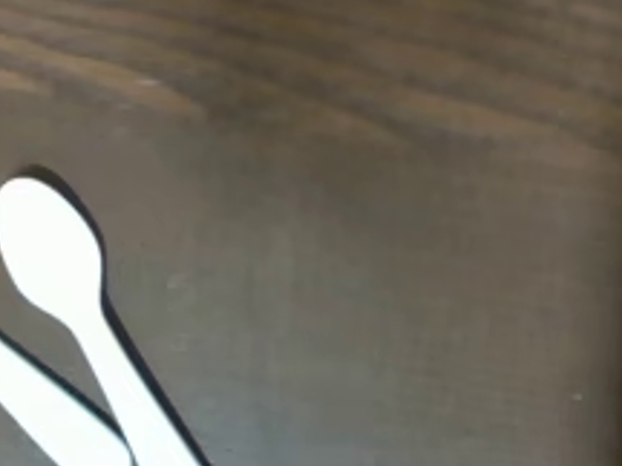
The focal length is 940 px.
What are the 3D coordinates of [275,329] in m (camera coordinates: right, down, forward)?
(-0.014, 0.036, 0.343)

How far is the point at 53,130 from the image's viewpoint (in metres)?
0.348

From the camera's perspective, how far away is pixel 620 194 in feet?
1.174

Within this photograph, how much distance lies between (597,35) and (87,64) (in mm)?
189

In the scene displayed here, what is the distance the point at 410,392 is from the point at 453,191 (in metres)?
0.076

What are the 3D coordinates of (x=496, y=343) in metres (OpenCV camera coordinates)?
(0.066, 0.041, 0.348)

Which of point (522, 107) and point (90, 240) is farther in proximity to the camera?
point (522, 107)

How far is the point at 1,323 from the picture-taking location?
33.7 centimetres

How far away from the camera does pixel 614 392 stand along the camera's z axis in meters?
0.349

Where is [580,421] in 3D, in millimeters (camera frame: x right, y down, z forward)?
(96, 69, 346)

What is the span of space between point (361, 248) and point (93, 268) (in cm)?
9.9

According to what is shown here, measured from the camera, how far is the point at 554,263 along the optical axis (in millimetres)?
353

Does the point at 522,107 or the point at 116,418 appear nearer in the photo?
the point at 116,418

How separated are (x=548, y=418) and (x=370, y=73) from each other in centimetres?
14.2

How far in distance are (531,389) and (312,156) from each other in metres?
0.116

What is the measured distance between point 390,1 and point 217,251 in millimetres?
114

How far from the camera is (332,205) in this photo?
0.351m

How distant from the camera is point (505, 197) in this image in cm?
35.5

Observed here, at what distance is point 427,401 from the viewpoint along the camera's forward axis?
1.128 feet

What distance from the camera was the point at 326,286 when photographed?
347mm
